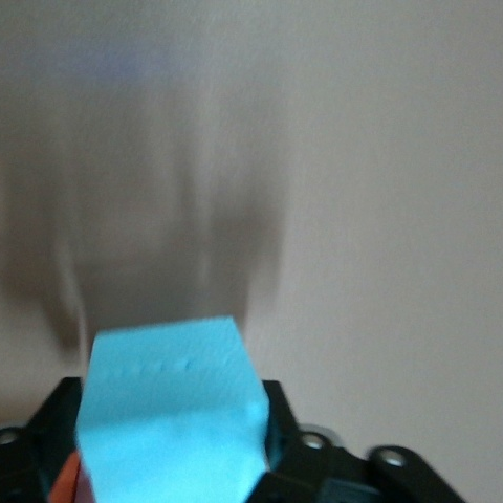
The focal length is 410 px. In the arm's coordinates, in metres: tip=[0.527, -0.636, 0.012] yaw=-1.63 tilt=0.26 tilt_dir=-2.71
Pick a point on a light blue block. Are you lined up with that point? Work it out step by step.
Light blue block: at (174, 414)
Where the gripper would land: (171, 409)
Error right in the picture ~ -0.001 m
Error up in the picture ~ 0.027 m
Picture right, in the arm's axes = (cos(yaw), sin(yaw)) = (cos(-1.63), sin(-1.63)) = (-0.059, -0.998)
Picture up, in the arm's axes = (-sin(yaw), cos(yaw)) = (0.998, -0.059)
Move = error right * picture right + error up * picture up = -0.001 * (-0.059, -0.998) + 0.027 * (0.998, -0.059) = (0.027, -0.001) m
New position = tip + move = (0.527, -0.636) + (0.027, -0.001) = (0.554, -0.637) m
Distance to move = sqrt(0.027**2 + (-0.001)**2) = 0.027 m
Lined up (within 0.02 m)? 0.027 >= 0.02, so no
